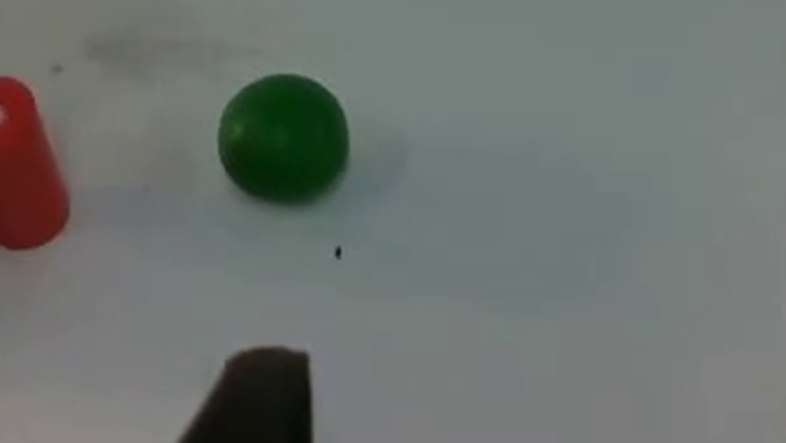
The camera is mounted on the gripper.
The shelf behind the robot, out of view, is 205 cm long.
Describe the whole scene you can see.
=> A round green object sits on a plain, pale surface with a few small dark marks and smudges. Part of a red, roughly cylindrical object shows at the left edge, and a dark, blurry shape pokes in from the bottom.
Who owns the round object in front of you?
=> I can't tell from the photo.
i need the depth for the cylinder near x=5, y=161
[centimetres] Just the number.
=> 44.1
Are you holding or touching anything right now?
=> No, I don't appear to be holding or touching anything.
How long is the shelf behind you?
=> 205 cm
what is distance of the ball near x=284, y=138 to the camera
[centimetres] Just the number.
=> 46.6
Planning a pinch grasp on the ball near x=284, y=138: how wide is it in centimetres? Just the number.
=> 4.4
